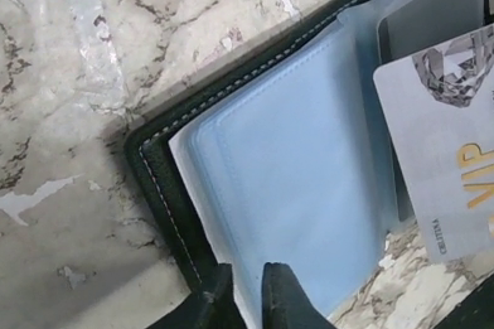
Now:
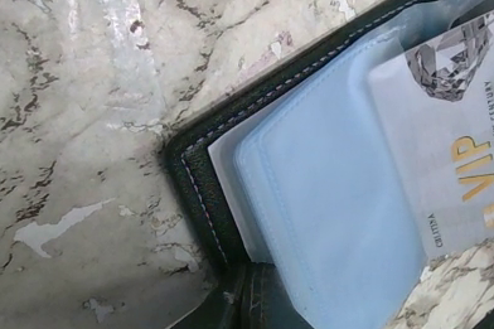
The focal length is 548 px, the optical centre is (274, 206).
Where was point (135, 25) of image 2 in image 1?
[98, 20]
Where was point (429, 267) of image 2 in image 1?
[391, 256]
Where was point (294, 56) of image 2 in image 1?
[248, 50]
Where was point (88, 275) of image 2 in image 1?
[62, 244]
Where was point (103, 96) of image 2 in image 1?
[72, 81]
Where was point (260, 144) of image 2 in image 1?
[219, 132]
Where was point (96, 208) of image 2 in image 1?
[67, 182]
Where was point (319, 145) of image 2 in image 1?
[270, 129]
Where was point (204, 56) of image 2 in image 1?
[161, 48]
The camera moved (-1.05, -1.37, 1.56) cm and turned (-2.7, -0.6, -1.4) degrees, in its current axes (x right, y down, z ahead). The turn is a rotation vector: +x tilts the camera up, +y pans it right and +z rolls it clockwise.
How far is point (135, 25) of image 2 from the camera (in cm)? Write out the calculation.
Same point in image 1: (98, 20)
Lens distortion: small
Corrected for the turn = (98, 20) rotated by (2.7, 0.6, 1.4) degrees = (106, -13)
Disparity in y = -13 − 25 = -38 px
Pixels from centre = -13 − 206 = -219 px
Depth = (focal length × move down − pixels from centre × move ahead) ÷ disparity = (548 × (-1.37) − (-219) × 1.56) ÷ (-38) = (-750.76 − (-341.64)) ÷ (-38) = -409.12 ÷ (-38) = 10.8 cm
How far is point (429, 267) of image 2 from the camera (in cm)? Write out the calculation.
Same point in image 1: (391, 256)
Lens distortion: small
Corrected for the turn = (391, 256) rotated by (2.7, 0.6, 1.4) degrees = (396, 233)
Disparity in y = 233 − 267 = -34 px
Pixels from centre = 233 − 206 = 27 px
Depth = (focal length × move down − pixels from centre × move ahead) ÷ disparity = (548 × (-1.37) − 27 × 1.56) ÷ (-34) = (-750.76 − 42.12) ÷ (-34) = -792.88 ÷ (-34) = 23.3 cm
